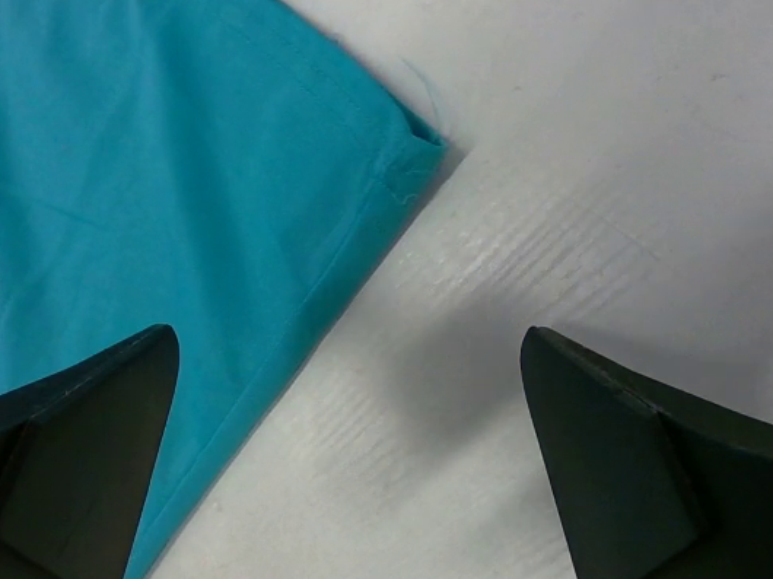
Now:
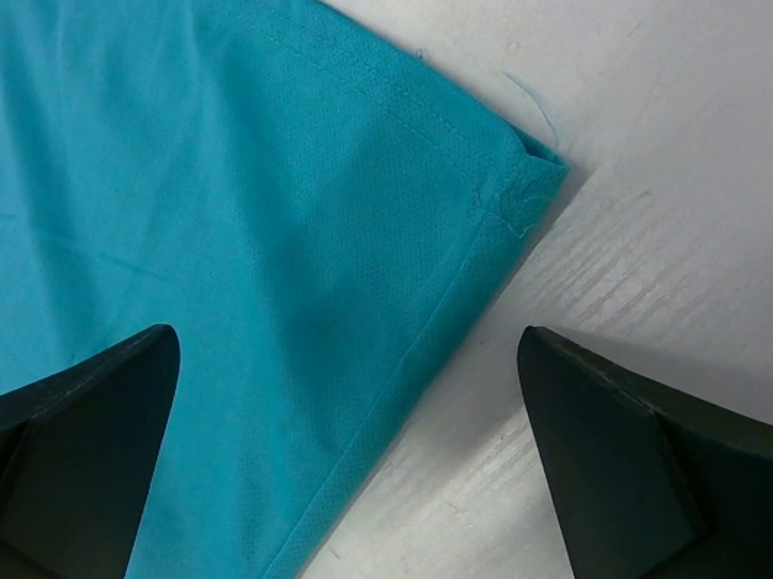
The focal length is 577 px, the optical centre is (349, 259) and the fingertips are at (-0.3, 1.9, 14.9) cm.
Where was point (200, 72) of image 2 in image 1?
[141, 35]
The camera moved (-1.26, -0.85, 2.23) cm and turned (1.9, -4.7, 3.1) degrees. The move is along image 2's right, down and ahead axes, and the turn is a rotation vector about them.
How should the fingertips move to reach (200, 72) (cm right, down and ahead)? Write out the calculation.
Match in image 1: (141, 35)
Lens distortion: small, but the parallax is too slight for a reliable depth
Depth by eye ≈ 22.0 cm
Right of the camera = (x − centre x) × depth / focal length = (200 − 349) × 22.0 / 577 = -5.7 cm
Down from the camera = (y − centre y) × depth / focal length = (72 − 259) × 22.0 / 577 = -7.1 cm
From the fingertips = (right, down, depth) − fingertips = (-5.7, -7.1, 22.0) − (-0.3, 1.9, 14.9) = (-5.4, -9.0, 7.1) cm
Would the fingertips close on that exact spot? no
